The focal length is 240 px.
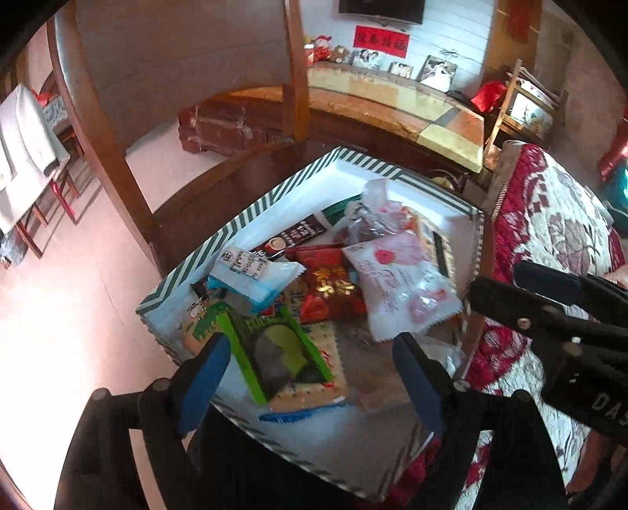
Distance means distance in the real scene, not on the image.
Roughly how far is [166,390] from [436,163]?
24.61 inches

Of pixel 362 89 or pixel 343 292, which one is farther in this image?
pixel 362 89

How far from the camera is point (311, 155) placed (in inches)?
14.58

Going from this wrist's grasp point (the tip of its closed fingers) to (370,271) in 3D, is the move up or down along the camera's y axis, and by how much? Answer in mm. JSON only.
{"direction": "up", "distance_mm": 34}

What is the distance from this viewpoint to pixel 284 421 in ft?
0.452

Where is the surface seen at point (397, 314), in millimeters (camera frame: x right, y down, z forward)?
(52, 26, 138)

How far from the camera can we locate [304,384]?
147 millimetres

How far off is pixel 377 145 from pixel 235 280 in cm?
55.6

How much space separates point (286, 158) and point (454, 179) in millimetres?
409

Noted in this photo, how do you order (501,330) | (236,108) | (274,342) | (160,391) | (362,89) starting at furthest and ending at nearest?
(236,108) → (362,89) → (501,330) → (274,342) → (160,391)

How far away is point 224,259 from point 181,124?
1332mm

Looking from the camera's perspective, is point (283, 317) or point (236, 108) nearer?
point (283, 317)

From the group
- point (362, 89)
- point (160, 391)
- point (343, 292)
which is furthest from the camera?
point (362, 89)

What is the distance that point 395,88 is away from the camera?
79.0 cm

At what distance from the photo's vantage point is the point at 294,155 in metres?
0.369

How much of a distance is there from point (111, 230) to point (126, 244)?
0.192 m

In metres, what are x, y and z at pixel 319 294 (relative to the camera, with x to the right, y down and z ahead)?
(0.006, 0.015, 0.158)

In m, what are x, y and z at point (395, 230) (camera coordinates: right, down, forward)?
(0.064, -0.031, 0.172)

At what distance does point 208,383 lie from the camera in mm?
83

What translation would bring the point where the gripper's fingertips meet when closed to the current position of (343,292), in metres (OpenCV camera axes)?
(0.022, -0.020, 0.027)

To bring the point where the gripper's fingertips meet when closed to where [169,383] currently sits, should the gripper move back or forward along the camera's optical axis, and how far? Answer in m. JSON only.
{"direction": "back", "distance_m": 0.061}

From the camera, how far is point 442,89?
3.910 ft

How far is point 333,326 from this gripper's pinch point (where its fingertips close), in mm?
48

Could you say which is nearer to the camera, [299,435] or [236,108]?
[299,435]

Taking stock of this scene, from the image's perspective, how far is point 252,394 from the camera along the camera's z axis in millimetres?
106

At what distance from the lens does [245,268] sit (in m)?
0.172

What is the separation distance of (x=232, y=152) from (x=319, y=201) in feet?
2.872
